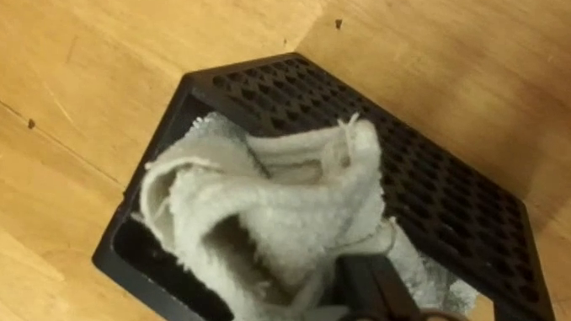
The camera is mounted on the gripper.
From where this photo was taken, how far away is the white towel at x=291, y=205, in cm? A rough figure will do.
Answer: 15
closer one? pixel x=450, y=210 / pixel x=541, y=253
Answer: pixel x=450, y=210
Where along the depth axis is pixel x=397, y=305, counting from the camera, in cm? A rough figure will do.
Answer: 14
depth from camera for pixel x=64, y=317
(Unit: cm) A rough figure will do.
Answer: 40
For this photo, is pixel x=21, y=257 or pixel x=344, y=230 closer to the camera?
Answer: pixel x=344, y=230
Where along the depth axis is pixel x=322, y=47, counting from the camera, in cm? A rough figure will do.
Answer: 31
Give me the direct distance from the white towel at x=291, y=205 to pixel x=541, y=253. (Unit: cm) A rough figure will do.
Answer: 20
